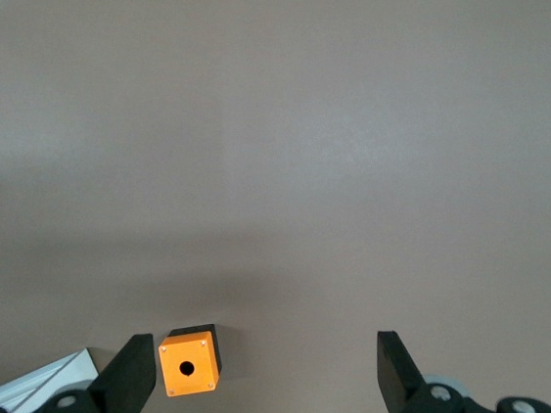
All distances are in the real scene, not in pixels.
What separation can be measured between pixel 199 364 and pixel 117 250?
21.9 centimetres

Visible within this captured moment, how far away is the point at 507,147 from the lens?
0.58m

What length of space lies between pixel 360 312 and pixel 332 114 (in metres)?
0.32

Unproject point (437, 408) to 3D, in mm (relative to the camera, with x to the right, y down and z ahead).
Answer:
(42, 52, 96)

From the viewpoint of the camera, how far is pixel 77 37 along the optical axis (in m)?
0.59

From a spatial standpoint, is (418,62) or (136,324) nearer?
(418,62)

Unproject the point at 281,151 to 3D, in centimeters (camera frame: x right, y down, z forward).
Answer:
(1.0, -8.6, 59.0)

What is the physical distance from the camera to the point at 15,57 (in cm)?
59.4

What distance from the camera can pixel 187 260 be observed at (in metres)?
0.61

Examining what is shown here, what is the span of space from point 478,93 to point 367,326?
0.41 metres

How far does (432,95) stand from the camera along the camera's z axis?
576mm

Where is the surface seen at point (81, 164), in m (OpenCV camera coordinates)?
(-0.303, -0.065, 0.602)

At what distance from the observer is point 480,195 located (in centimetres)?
58.4

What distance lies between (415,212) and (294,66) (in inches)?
11.73

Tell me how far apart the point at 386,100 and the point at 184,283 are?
0.43 meters

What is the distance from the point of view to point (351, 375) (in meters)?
0.61

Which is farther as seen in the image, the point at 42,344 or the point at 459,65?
the point at 42,344

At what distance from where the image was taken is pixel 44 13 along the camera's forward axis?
589mm

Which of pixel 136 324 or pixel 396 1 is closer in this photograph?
pixel 396 1

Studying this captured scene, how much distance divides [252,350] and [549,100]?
0.62 m

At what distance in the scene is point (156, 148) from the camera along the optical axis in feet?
1.96
